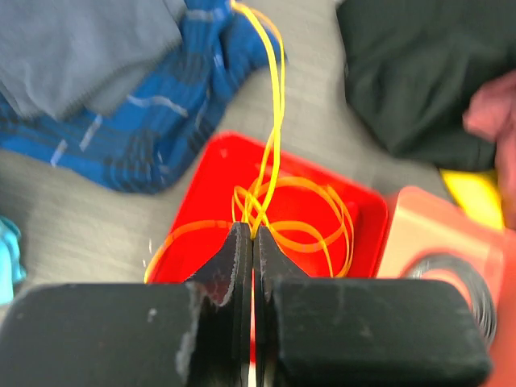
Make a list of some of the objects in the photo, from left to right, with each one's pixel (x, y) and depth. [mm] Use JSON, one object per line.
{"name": "turquoise cloth", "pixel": [11, 272], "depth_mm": 279}
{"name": "gray cloth", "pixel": [58, 58], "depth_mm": 278}
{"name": "blue plaid cloth", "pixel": [153, 137], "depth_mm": 285}
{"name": "red plastic bin", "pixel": [230, 160], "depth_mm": 344}
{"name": "yellow object", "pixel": [328, 194], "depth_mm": 352}
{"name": "black cloth", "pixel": [414, 68], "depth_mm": 309}
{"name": "orange plastic box", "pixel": [421, 223], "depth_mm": 364}
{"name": "yellow object", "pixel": [477, 193], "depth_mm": 362}
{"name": "gray cable coil", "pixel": [483, 306], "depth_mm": 350}

